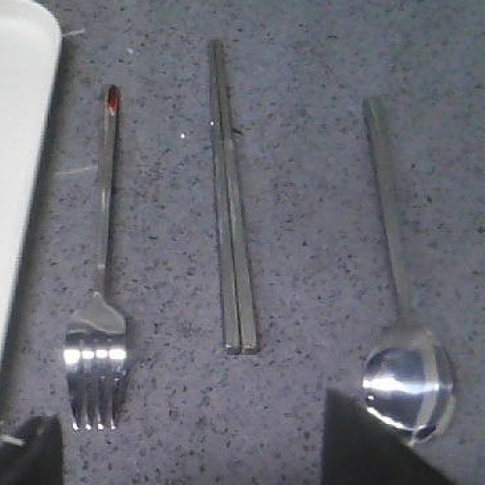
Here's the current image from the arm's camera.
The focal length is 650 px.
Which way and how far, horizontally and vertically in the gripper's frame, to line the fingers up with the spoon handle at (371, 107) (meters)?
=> The gripper should go 0.093 m to the right and 0.036 m up.
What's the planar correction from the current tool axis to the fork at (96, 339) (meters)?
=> Aligning the claw with the fork at (96, 339) in the gripper's frame takes 0.041 m to the left and 0.048 m down.
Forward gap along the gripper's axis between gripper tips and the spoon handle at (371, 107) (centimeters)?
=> About 25.5 cm along the axis.
